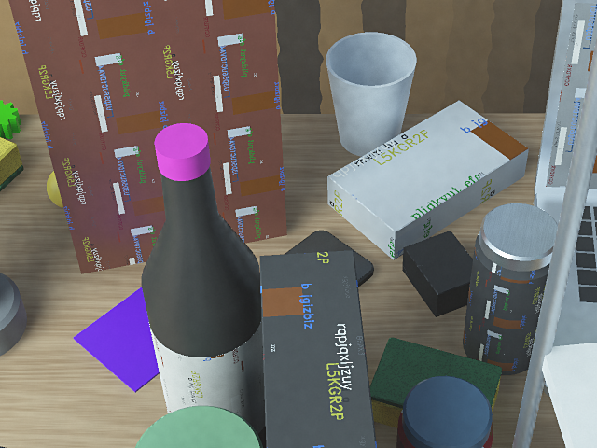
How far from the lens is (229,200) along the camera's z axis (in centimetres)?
92.0

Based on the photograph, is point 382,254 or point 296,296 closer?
point 296,296

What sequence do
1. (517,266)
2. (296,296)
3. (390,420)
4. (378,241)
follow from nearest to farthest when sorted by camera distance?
1. (296,296)
2. (517,266)
3. (390,420)
4. (378,241)

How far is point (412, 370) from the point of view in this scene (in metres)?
0.82

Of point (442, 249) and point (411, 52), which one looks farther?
point (411, 52)

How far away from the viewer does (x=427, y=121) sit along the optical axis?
39.90 inches

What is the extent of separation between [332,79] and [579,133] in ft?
1.70

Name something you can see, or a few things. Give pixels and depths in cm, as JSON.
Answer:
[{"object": "jar", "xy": [508, 286], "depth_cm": 77.3}, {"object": "block", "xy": [439, 272], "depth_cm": 89.3}]

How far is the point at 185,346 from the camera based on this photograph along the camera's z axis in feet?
2.25

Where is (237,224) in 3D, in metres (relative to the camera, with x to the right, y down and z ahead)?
(-0.053, 0.000, 0.943)

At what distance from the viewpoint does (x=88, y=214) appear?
2.933ft

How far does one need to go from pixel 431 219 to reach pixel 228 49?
0.823ft

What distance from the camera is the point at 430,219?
0.94 metres

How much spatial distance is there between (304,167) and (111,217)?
0.21m

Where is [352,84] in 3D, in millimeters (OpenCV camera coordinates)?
(48, -124, 963)

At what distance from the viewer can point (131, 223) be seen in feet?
3.00

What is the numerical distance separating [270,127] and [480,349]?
243mm

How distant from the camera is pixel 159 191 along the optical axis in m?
0.89
